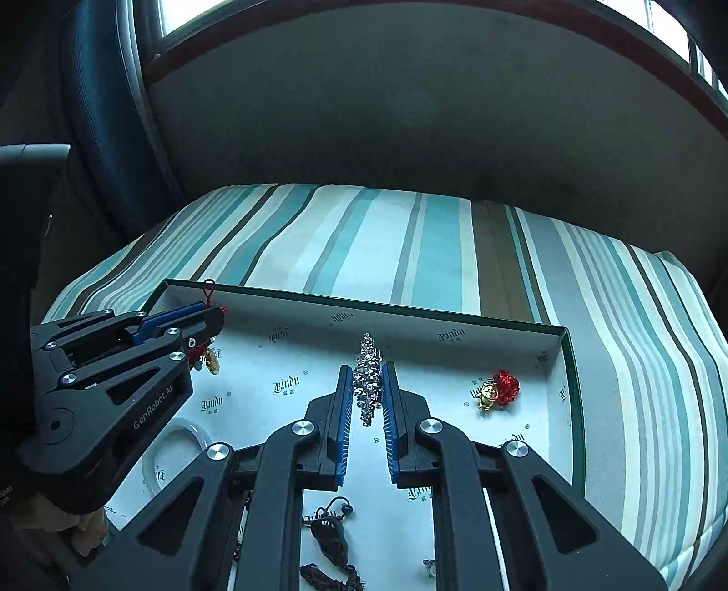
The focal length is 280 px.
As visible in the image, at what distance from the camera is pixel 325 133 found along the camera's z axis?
52.6 centimetres

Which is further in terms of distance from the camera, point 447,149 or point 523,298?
point 447,149

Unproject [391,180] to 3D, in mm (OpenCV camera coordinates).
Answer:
(53, -279, 583)

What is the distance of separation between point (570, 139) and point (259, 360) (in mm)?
650

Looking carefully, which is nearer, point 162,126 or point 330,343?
point 330,343

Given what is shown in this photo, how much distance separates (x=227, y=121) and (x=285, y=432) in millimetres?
750

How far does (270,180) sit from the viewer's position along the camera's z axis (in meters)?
0.646

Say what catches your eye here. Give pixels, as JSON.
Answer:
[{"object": "sparkling silver crystal chain", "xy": [368, 377]}]

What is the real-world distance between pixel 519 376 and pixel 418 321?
81 mm

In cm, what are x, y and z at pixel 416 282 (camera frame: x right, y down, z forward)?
(4.1, -1.9, 23.4)

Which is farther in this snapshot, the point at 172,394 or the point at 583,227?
the point at 583,227

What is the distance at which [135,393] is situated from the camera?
6.6cm

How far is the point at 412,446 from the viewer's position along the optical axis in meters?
0.072

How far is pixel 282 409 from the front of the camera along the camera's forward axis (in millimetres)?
166

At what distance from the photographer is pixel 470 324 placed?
0.163m

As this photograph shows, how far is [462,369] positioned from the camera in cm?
17.4

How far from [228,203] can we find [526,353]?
461mm

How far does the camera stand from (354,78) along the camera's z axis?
1.372 ft
